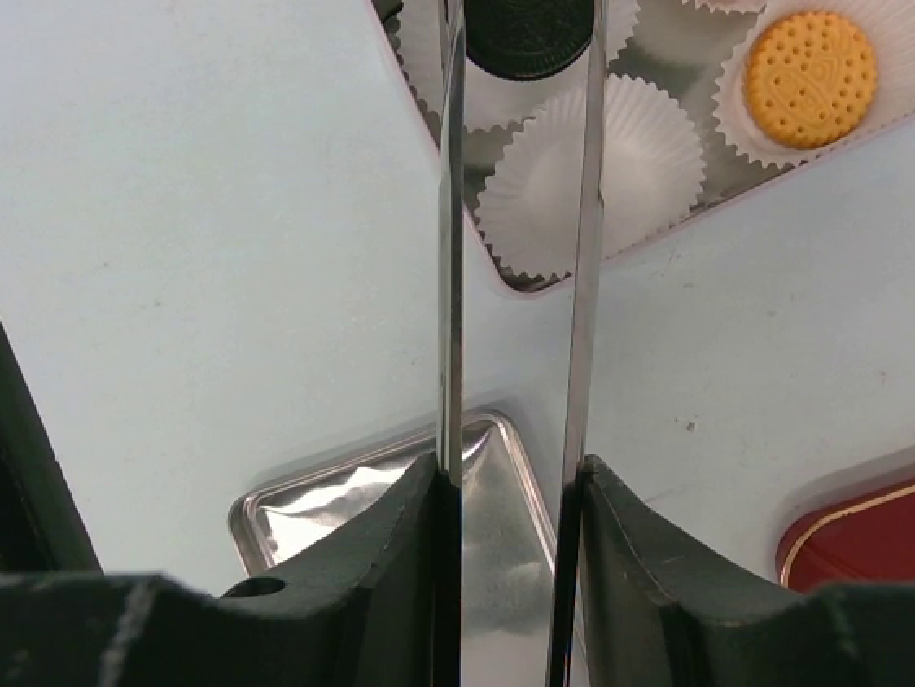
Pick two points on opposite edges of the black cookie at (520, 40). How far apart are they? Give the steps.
Physical size ≈ 3.7 cm
Edge pixels: (466, 40), (590, 40)
Size in pixels = 590 - 466 = 124 px
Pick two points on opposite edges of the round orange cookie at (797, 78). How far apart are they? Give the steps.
Physical size ≈ 4.9 cm
Edge pixels: (743, 78), (876, 78)
Size in pixels = 876 - 743 = 133 px
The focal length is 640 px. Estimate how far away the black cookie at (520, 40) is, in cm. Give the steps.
Depth = focal length × physical size / size in pixels = 640 × 3.7 / 124 = 19.1 cm
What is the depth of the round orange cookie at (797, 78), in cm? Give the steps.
Depth = focal length × physical size / size in pixels = 640 × 4.9 / 133 = 23.6 cm
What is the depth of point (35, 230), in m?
0.236
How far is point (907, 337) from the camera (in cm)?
26.9
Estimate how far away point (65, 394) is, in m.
0.245
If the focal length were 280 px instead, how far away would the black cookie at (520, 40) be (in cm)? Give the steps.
Depth = focal length × physical size / size in pixels = 280 × 3.7 / 124 = 8.4 cm
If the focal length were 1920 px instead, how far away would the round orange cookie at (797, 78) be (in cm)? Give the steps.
Depth = focal length × physical size / size in pixels = 1920 × 4.9 / 133 = 70.7 cm
